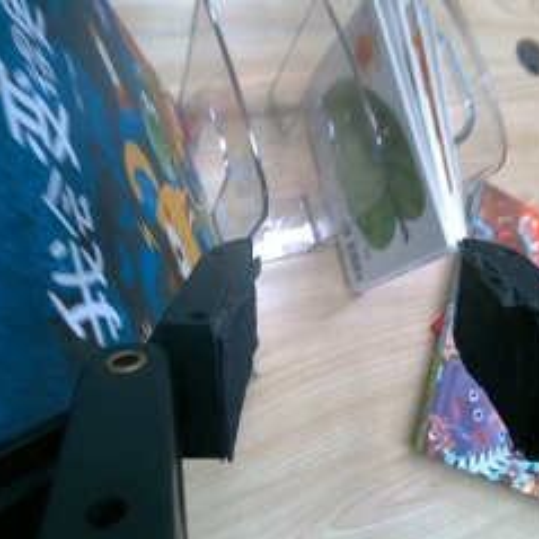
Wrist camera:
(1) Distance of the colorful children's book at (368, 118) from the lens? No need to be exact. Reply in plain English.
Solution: The colorful children's book at (368, 118) lies at roughly 12 inches from the camera.
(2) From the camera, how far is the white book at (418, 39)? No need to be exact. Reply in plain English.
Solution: From the lens, the white book at (418, 39) is about 13 inches away.
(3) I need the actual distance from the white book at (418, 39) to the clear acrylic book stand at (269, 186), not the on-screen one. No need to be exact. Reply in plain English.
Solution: The distance of the white book at (418, 39) from the clear acrylic book stand at (269, 186) is about 6 inches.
